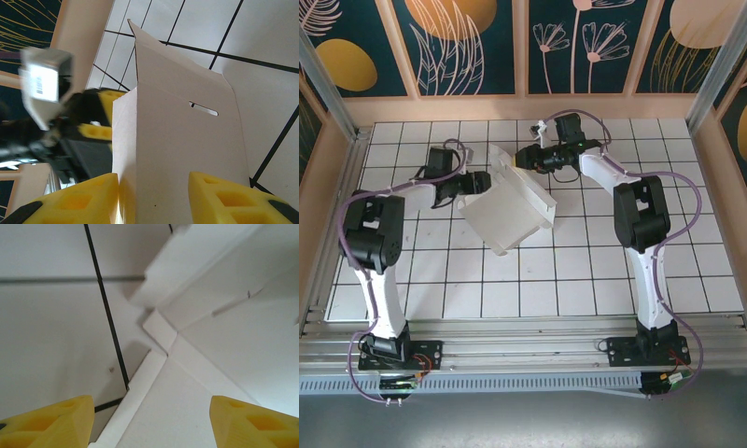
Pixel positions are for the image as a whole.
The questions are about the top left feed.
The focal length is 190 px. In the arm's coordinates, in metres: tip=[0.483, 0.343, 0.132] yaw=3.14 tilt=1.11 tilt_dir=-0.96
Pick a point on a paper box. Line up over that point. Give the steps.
Paper box: at (177, 140)
Spot straight below the gripper: (153, 181)
Offset right in the image ≈ -0.002 m
Offset up in the image ≈ 0.025 m
Image right, in the arm's axes = (cos(yaw), sin(yaw)) = (cos(3.14), sin(3.14)) = (-1.000, 0.002)
Image up, in the arm's axes = (-sin(yaw), cos(yaw)) = (-0.002, -1.000)
Move = offset right · image right + offset up · image up = -0.002 · (-1.000, 0.002) + 0.025 · (-0.002, -1.000) = (0.002, -0.025) m
Goal = tip + move = (0.483, 0.343) + (0.002, -0.025) = (0.485, 0.318) m
Distance to move = √(0.002² + (-0.025)²) = 0.025 m
Lined up before moving (within 0.02 m)? 0.025 ≥ 0.02, so no
